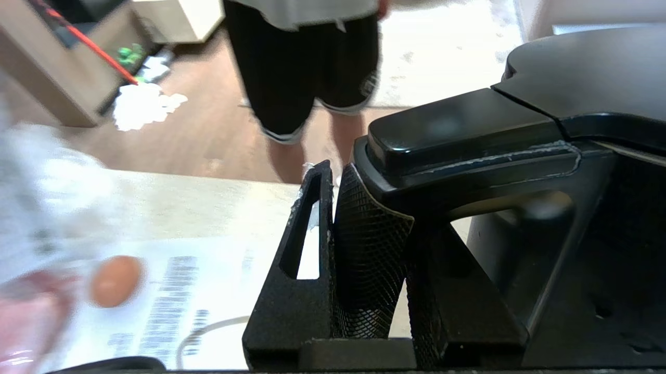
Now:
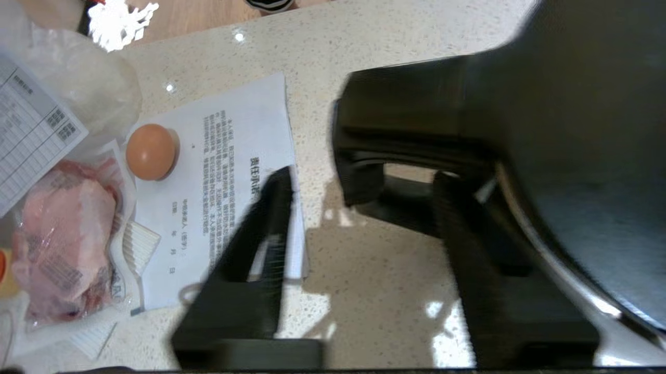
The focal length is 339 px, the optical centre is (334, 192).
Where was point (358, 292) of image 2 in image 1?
out of view
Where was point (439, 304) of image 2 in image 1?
out of view
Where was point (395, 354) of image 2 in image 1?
out of view
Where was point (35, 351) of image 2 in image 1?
out of view
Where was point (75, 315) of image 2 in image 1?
out of view
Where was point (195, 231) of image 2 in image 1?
hidden
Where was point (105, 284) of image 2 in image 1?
out of view
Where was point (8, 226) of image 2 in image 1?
out of view
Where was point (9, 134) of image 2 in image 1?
out of view
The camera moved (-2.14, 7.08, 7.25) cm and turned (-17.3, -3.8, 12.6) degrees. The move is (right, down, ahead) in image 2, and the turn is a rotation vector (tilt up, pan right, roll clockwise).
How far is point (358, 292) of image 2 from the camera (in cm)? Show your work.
Same point in image 1: out of view, so can't triangulate
Estimated depth: about 26.3 cm
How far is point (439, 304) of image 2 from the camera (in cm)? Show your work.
Same point in image 1: out of view, so can't triangulate
Estimated depth: about 24.4 cm
